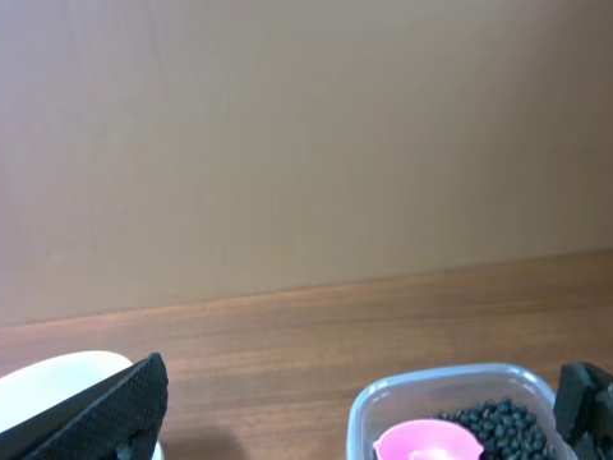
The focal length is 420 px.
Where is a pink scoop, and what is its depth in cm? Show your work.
Pixel: (422, 440)
Endpoints: (378, 439), (475, 439)
Span in pixels = 475 - 378 = 97 px
True span ≈ 7.2 cm
Distance = focal length · true span / span in pixels = 420 · 7.2 / 97 = 31.2 cm
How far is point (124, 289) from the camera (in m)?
0.638
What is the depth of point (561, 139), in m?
0.579
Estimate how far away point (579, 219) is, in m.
0.629
